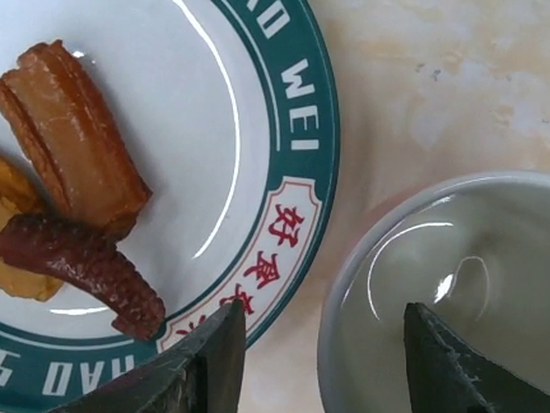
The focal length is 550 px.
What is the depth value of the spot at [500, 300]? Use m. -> Around 0.167 m.
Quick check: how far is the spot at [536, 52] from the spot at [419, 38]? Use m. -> About 0.046 m apart.
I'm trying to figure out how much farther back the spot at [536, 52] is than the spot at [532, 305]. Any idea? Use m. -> Approximately 0.053 m.
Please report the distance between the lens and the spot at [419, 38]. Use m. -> I'd estimate 0.211 m.
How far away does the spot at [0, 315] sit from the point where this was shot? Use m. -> The spot at [0, 315] sits about 0.220 m away.
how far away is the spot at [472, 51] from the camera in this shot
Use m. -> Estimated at 0.209 m.
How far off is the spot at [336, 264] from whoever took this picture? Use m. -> Roughly 0.217 m.
